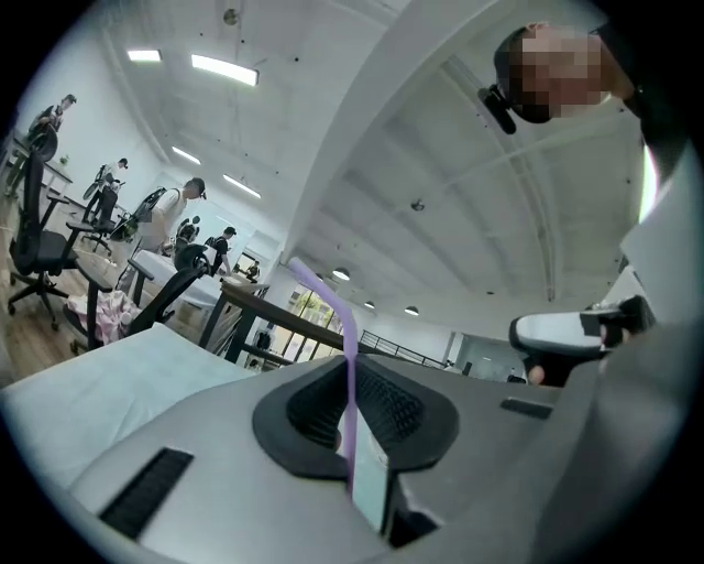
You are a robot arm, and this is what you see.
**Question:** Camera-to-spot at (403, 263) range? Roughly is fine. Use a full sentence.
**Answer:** The spot at (403, 263) appears at a camera distance of 5.2m.

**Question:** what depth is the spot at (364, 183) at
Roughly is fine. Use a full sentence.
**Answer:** The range from the camera to the spot at (364, 183) is 3.0m.

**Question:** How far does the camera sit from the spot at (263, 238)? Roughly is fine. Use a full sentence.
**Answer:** The depth of the spot at (263, 238) is 4.9m.

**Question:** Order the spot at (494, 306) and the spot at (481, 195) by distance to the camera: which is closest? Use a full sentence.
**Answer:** Weighing the spot at (494, 306) against the spot at (481, 195) for camera distance, the nearer is the spot at (481, 195).

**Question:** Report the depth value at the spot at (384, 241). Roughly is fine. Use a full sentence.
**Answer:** Along the camera's viewing axis, the spot at (384, 241) is 4.6m out.

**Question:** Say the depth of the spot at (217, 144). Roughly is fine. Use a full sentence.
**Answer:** The estimated depth of the spot at (217, 144) from the camera is 3.0m.

